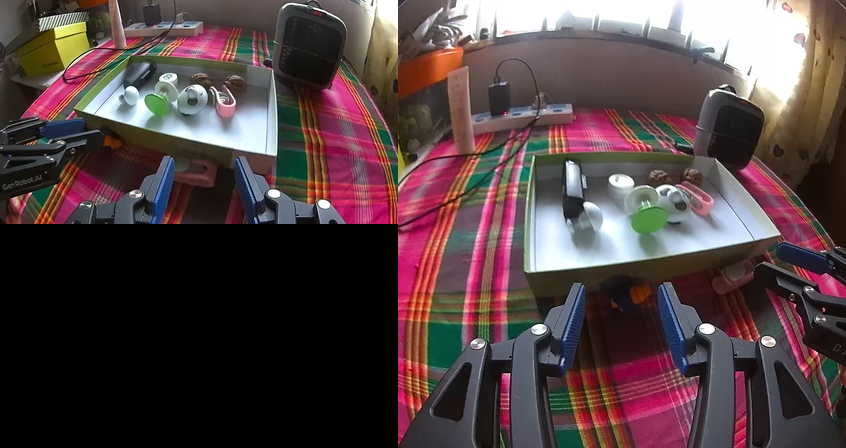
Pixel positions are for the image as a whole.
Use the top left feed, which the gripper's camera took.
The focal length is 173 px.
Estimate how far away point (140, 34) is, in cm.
45.5
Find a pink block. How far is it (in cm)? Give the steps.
Position in the image: (200, 175)
Opposite edges: (193, 186), (197, 159)
Size in the image = sqrt((197 - 193)^2 + (186 - 159)^2) = 27 px
Physical size ≈ 2.4 cm
Distance = focal length * physical size / size in the image = 173 * 2.4 / 27 = 15.4 cm
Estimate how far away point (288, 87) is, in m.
0.254
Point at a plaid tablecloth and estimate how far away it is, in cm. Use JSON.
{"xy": [330, 125], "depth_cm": 19.4}
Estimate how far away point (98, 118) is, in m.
0.169
